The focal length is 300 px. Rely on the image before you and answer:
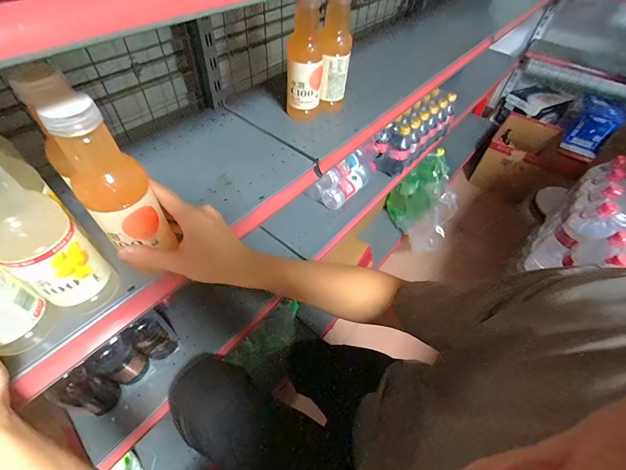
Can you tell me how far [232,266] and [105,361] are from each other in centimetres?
33.2

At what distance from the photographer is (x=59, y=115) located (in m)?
0.239

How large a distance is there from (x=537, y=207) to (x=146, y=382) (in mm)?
2185

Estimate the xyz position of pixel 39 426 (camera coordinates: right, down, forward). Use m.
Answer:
(-0.418, 0.293, 0.466)

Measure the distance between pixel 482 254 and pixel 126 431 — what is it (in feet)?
4.369

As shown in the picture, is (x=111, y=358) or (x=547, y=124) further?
(x=547, y=124)

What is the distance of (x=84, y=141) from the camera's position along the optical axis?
0.853 ft

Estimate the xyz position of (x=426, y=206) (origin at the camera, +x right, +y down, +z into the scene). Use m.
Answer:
(0.466, -0.115, 1.249)

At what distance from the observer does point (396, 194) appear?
1321 mm

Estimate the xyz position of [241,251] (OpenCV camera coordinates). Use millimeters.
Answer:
(-88, 21, 376)

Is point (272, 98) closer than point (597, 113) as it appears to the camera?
Yes

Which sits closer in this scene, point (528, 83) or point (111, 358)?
point (111, 358)

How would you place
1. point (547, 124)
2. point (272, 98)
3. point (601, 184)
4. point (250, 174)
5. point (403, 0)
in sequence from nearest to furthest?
point (250, 174) < point (272, 98) < point (601, 184) < point (403, 0) < point (547, 124)

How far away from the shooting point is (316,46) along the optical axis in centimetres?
52.8

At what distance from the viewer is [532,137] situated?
1924mm

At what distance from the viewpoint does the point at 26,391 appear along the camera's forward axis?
0.306 m

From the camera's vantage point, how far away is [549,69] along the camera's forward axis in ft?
6.071

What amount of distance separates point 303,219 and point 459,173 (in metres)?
1.467

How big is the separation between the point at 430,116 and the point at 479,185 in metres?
1.274

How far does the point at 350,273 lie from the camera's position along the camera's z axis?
17.21 inches

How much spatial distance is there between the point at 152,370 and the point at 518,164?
6.433 feet

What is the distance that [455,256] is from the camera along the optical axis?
4.299 ft

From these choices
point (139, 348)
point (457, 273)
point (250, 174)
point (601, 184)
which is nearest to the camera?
point (250, 174)
